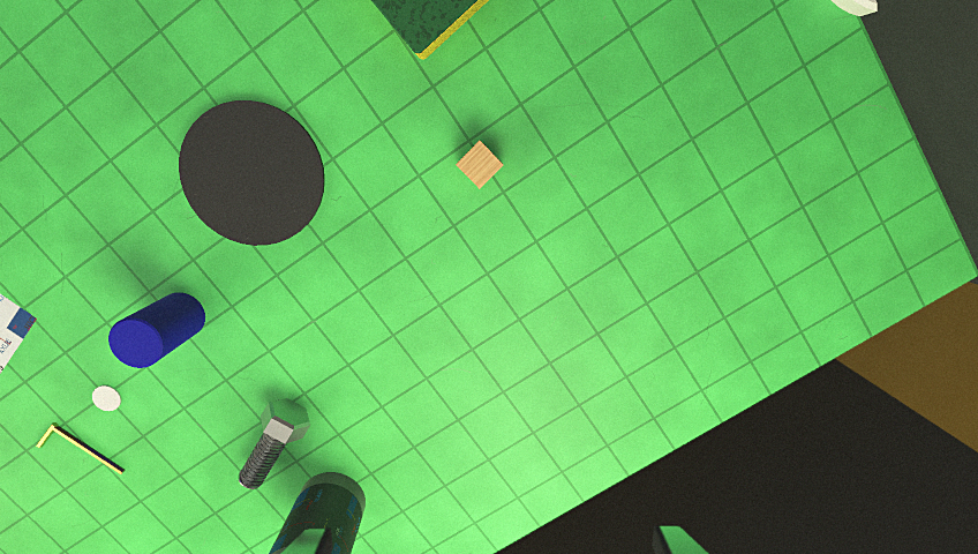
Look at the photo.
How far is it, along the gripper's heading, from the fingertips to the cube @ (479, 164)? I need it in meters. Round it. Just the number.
0.26
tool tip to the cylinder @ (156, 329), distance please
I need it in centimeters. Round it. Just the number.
31
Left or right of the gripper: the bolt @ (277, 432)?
left
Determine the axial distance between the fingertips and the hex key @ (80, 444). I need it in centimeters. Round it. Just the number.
27
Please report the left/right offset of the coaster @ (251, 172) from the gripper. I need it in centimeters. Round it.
left: 17
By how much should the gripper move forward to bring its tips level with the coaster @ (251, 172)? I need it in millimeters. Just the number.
278
